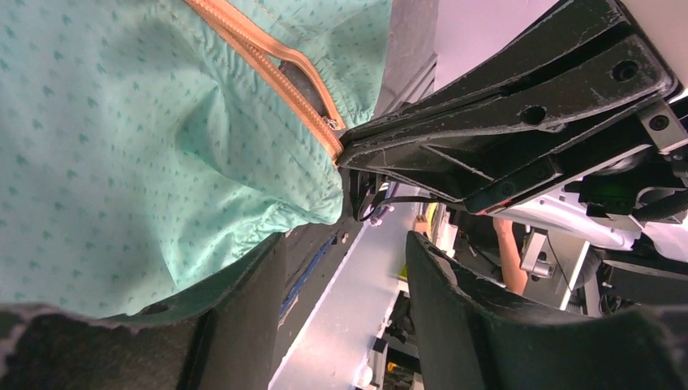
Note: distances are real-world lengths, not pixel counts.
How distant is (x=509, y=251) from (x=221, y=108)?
983 mm

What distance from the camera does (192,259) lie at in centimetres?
15.4

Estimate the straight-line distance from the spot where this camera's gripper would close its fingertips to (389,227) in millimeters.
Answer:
450

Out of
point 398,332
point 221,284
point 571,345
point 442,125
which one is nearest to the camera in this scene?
point 571,345

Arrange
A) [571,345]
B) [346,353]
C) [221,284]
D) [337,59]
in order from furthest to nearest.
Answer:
[346,353]
[337,59]
[221,284]
[571,345]

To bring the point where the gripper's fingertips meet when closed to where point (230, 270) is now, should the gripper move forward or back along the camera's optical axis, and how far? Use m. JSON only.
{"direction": "back", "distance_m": 0.046}

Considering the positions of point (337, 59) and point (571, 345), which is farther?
point (337, 59)

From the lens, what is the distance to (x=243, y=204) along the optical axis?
0.553ft

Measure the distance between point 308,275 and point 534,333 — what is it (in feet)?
0.91

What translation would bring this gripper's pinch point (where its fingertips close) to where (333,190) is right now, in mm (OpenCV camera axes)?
(-5, -21, 7)

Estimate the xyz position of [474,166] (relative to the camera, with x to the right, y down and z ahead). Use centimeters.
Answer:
(6.1, -1.5, 17.3)

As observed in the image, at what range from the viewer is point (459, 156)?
169 millimetres

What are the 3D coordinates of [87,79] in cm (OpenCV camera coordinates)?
(-7.4, -3.3, 9.8)

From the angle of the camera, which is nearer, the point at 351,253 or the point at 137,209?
the point at 137,209

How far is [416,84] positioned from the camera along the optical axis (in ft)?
1.77

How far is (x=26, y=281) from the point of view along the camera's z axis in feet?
0.31

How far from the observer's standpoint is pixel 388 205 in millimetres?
517

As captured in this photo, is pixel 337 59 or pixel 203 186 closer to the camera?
pixel 203 186

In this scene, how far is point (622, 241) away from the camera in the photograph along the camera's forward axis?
409mm

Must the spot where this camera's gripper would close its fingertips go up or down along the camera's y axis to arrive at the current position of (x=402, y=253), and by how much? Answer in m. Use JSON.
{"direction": "down", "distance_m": 0.108}

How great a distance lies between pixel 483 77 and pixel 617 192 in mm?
166

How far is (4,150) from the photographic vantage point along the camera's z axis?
0.282 feet

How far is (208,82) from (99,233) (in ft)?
0.21

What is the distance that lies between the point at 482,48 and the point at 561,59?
0.53 m

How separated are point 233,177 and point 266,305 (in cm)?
5.6

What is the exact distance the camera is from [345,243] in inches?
15.05

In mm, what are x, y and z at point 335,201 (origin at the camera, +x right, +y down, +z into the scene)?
(-7, 3, 165)
